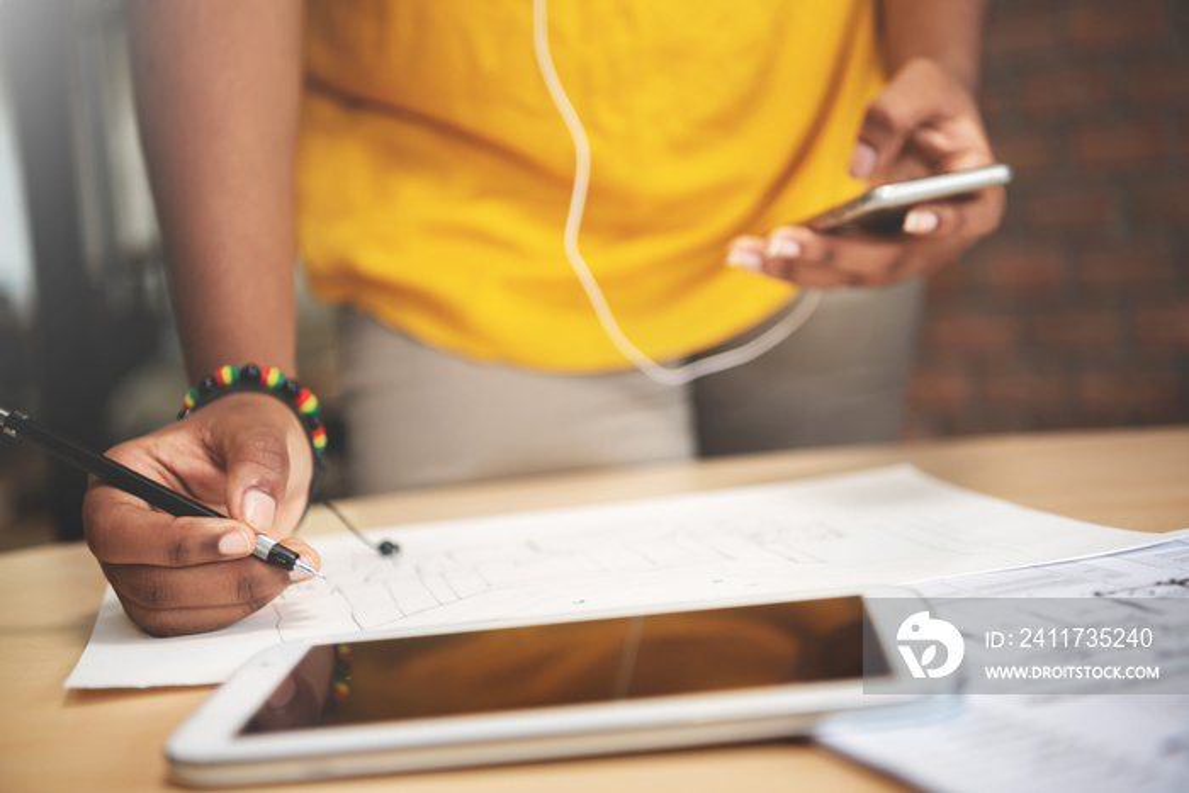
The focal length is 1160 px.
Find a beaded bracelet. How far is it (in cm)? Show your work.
Location: (269, 388)
Edges: (204, 377), (321, 420)
Span in the image = √((321 − 204)² + (420 − 377)²) = 125 px
Real span ≈ 5.2 cm
Distance from the camera = focal length × real span / span in the image = 1160 × 5.2 / 125 = 48.3 cm
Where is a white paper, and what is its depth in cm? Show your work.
Location: (619, 568)
Edges: (92, 635), (1145, 534)
Span in the image = √((1145 − 92)² + (635 − 534)²) = 1058 px
Real span ≈ 40.7 cm
Distance from the camera = focal length × real span / span in the image = 1160 × 40.7 / 1058 = 44.6 cm
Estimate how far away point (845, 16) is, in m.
0.70
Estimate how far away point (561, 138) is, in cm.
68.2
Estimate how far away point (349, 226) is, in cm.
68.8
